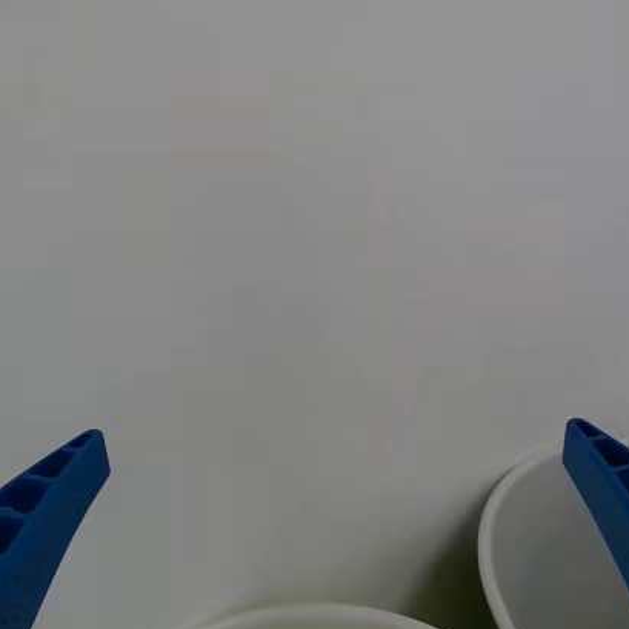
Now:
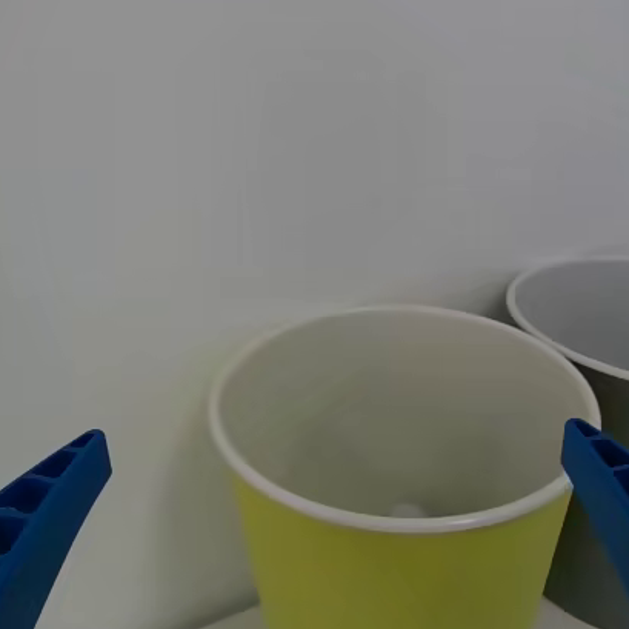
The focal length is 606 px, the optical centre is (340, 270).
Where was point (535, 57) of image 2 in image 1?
[500, 189]
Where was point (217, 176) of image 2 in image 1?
out of view
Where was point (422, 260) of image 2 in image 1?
[336, 517]
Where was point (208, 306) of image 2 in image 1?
out of view
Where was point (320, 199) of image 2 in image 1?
[149, 475]
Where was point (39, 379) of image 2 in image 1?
out of view
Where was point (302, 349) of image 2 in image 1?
out of view
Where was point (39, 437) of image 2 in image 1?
out of view
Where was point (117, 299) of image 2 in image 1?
out of view
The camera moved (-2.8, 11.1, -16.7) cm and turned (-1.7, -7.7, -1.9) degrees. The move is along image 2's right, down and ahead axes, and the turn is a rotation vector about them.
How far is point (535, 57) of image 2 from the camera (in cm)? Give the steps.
Match in image 1: (500, 189)
Lens distortion: small
With the camera's turn undone = (500, 189) rotated by (1.7, 7.7, 1.9) degrees = (595, 173)
Disparity in y = 173 − 57 = 116 px
Pixels from centre = 173 − 270 = -97 px
Depth = (focal length × move down − pixels from centre × move ahead) ÷ disparity = (606 × 11.1 − (-97) × (-16.7)) ÷ 116 = (6726.6 − 1619.9) ÷ 116 = 5106.7 ÷ 116 = 44.0 cm
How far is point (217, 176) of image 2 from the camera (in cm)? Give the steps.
Match in image 1: out of view, so can't triangulate
Estimated depth ≈ 35.9 cm
